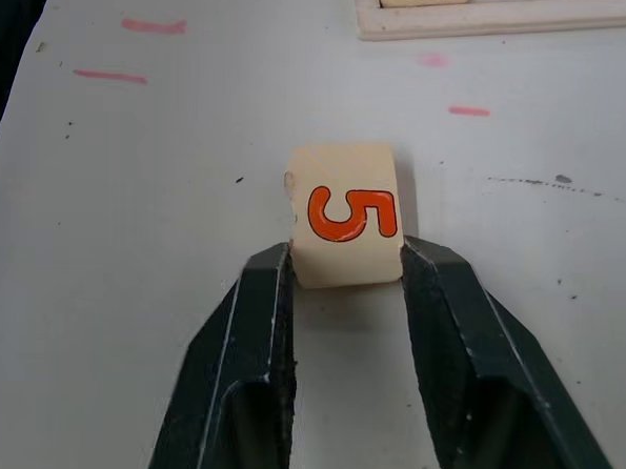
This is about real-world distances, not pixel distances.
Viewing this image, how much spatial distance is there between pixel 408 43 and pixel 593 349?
0.10 m

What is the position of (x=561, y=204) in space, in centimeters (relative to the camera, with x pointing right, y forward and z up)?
(6.5, 10.8, 0.8)

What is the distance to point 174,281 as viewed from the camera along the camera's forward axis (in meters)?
0.10

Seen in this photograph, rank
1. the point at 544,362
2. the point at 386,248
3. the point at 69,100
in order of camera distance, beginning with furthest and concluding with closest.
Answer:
the point at 69,100 → the point at 386,248 → the point at 544,362

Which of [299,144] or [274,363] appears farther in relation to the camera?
[299,144]

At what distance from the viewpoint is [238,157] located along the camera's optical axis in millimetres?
113

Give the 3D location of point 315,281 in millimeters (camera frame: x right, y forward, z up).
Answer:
(0, 98, -11)

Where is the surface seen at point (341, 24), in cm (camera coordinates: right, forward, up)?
(0.9, 12.7, 6.6)

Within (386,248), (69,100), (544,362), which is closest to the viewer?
(544,362)

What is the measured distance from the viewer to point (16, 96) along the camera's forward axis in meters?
0.12

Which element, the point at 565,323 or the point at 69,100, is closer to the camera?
the point at 565,323

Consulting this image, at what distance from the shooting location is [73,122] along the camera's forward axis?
11.6 cm

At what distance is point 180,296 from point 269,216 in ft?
0.10

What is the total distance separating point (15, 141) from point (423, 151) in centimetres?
11.6

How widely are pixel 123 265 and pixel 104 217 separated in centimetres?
1.5

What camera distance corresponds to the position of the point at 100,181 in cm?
11.0

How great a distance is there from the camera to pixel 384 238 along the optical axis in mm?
97

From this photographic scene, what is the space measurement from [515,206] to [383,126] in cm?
4.1

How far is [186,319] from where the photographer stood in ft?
0.32

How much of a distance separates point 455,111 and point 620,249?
0.06 m

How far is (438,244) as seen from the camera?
10.5cm

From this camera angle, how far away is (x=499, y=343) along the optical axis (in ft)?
0.21
